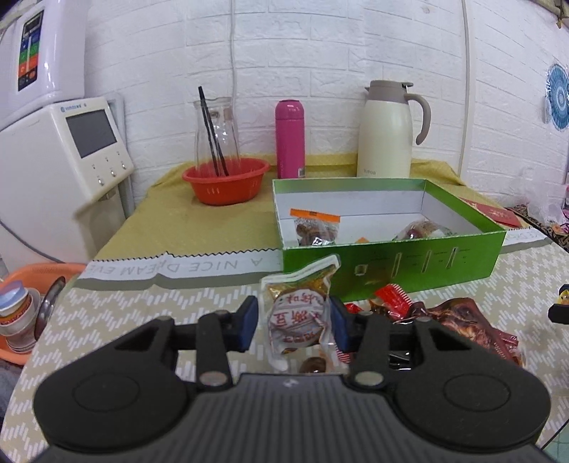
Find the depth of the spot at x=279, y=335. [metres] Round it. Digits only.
0.14
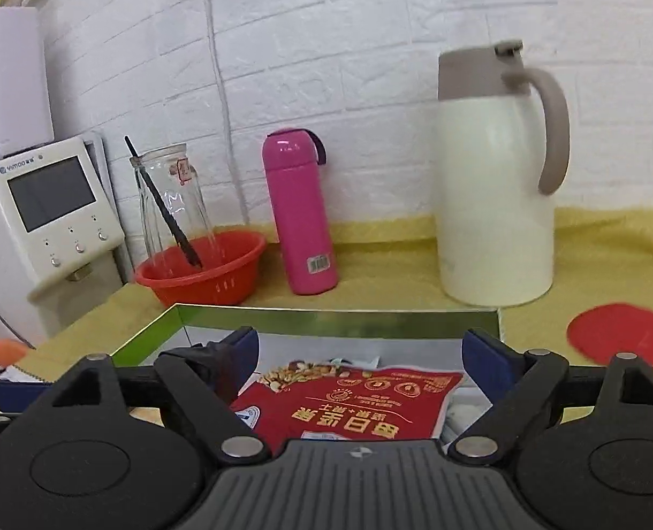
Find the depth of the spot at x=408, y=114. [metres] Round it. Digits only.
0.45
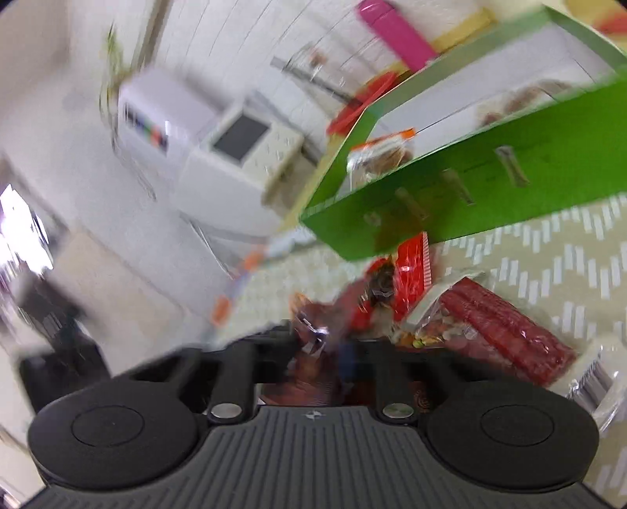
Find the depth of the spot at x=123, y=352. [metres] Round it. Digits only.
0.80
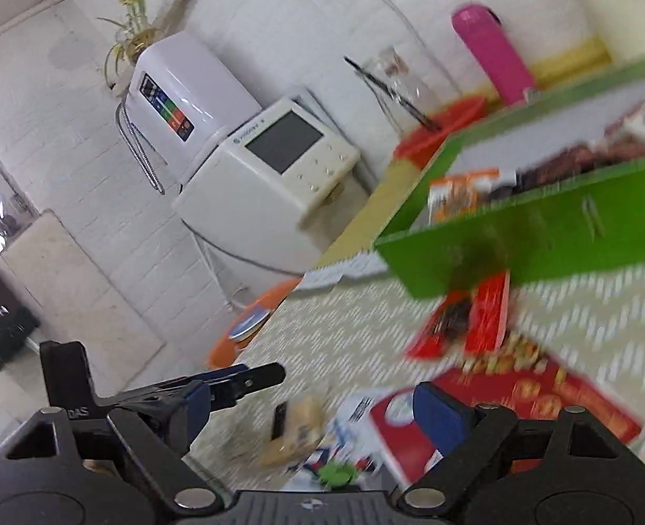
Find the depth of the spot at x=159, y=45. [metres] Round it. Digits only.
0.69
